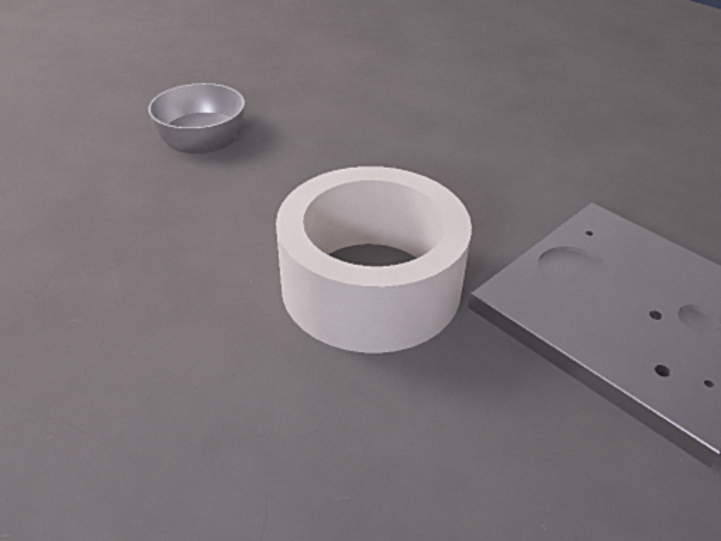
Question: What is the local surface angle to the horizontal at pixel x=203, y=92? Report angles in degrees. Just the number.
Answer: 82

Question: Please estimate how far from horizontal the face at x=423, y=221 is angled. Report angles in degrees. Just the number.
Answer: 90

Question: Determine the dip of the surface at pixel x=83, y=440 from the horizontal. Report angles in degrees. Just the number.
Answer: 0

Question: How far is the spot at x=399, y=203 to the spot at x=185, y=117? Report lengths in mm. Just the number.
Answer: 224

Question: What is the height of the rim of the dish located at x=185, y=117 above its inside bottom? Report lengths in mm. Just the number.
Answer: 22

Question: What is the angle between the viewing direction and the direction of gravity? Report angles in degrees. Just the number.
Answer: 48

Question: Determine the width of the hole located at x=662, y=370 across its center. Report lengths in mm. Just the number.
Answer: 8

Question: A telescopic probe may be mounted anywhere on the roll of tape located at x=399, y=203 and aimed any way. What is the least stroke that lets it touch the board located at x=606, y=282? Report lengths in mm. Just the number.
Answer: 5

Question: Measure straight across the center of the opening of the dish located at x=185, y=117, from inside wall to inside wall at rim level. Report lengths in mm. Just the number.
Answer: 67

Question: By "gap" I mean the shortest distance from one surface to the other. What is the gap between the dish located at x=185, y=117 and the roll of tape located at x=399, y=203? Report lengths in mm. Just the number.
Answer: 125

